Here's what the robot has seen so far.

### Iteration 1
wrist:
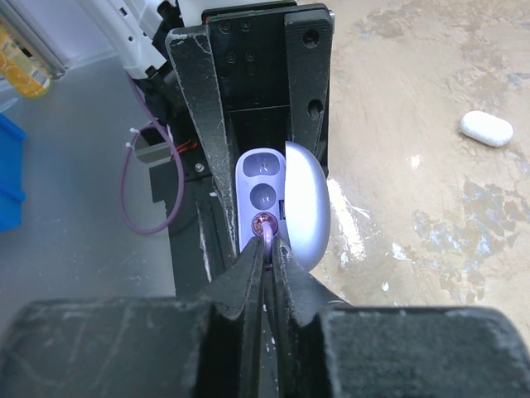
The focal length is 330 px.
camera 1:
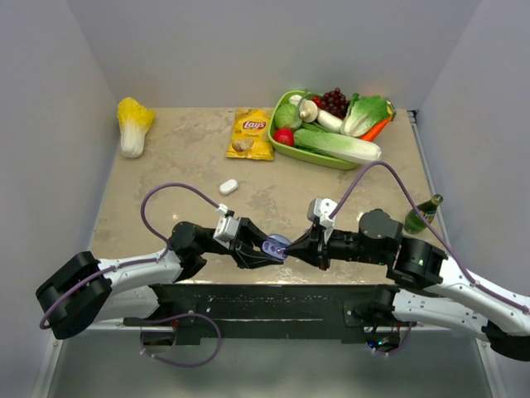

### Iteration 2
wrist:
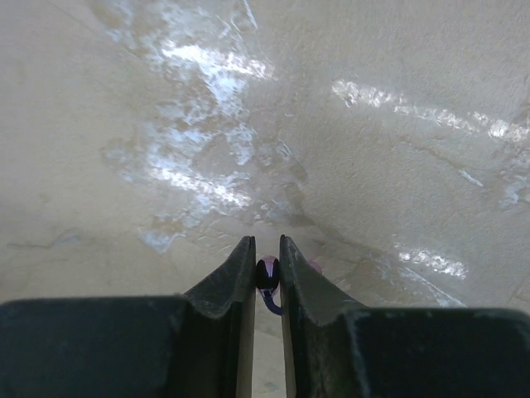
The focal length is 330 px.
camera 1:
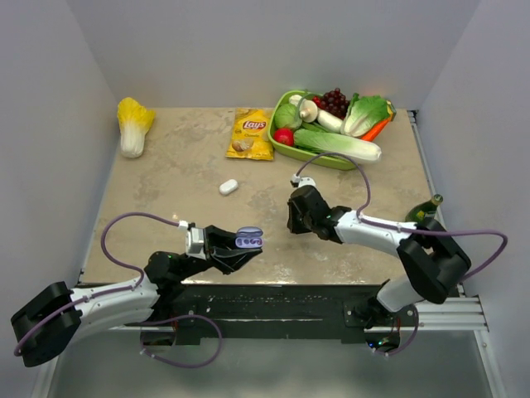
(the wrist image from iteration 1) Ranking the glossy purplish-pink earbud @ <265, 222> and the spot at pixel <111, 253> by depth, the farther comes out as the spot at pixel <111, 253>.
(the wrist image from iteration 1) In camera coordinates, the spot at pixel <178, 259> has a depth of 45 cm.
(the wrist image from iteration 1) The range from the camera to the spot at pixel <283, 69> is 17 cm.
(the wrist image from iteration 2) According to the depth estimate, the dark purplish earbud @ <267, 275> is 12 cm from the camera.
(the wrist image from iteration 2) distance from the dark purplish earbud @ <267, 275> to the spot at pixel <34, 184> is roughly 19 cm
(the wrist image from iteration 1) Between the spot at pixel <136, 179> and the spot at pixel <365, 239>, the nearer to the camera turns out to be the spot at pixel <365, 239>.
